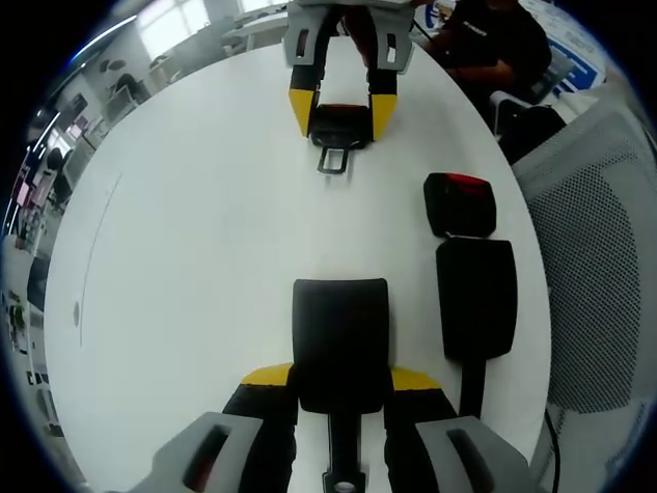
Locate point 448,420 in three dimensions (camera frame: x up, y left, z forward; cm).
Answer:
(-5.6, -3.9, 4.7)

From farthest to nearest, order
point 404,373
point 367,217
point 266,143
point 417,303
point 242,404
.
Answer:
point 266,143 > point 367,217 > point 417,303 > point 404,373 > point 242,404

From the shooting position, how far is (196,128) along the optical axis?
22.0 cm

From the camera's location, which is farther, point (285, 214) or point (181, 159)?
point (181, 159)

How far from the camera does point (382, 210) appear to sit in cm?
15.3

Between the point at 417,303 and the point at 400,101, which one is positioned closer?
the point at 417,303

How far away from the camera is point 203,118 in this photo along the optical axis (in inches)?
8.94

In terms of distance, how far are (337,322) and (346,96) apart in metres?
0.241

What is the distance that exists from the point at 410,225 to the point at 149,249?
0.225 m

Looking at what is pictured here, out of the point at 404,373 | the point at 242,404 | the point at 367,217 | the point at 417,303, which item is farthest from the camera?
the point at 367,217

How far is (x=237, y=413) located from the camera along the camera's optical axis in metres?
0.056

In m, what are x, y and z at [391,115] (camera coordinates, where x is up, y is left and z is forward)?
(0.138, -0.064, 0.195)

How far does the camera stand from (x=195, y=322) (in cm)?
13.0

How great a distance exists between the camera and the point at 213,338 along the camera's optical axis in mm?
126

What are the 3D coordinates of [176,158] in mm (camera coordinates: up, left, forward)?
(107, 179, 201)

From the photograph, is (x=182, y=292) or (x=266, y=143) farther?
(x=266, y=143)

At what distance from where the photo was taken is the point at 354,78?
0.234 metres

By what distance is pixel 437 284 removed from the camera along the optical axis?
5.11 inches

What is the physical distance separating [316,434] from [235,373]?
0.065 meters

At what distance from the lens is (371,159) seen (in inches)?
6.76

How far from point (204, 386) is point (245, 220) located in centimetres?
12.6

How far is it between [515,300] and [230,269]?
0.611 feet

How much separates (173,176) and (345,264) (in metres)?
0.205
